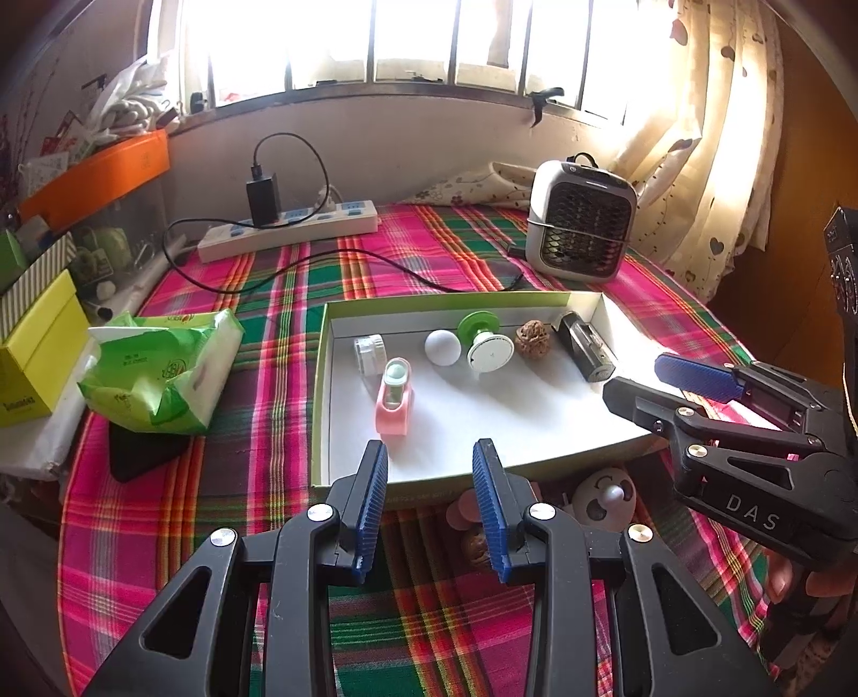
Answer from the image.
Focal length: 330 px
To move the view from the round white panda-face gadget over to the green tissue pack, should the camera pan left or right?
left

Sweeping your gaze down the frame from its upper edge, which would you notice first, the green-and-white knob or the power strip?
the power strip

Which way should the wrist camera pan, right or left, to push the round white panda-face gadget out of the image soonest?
left

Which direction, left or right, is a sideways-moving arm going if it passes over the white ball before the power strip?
left

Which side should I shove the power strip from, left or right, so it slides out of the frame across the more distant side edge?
left

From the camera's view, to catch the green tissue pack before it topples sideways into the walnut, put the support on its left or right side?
right

